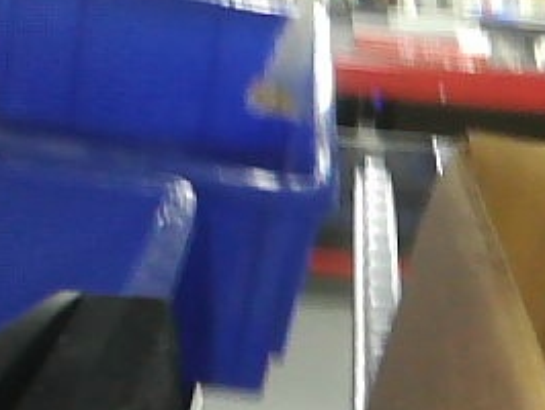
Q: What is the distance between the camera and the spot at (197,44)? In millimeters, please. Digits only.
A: 1037
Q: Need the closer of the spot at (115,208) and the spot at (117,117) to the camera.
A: spot at (115,208)
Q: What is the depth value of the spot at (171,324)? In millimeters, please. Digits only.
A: 118
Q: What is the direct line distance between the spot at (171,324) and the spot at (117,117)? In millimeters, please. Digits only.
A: 946
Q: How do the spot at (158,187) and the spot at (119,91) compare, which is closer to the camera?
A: spot at (158,187)
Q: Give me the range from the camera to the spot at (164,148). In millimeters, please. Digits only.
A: 1017
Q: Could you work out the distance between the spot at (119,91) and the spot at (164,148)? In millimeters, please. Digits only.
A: 82
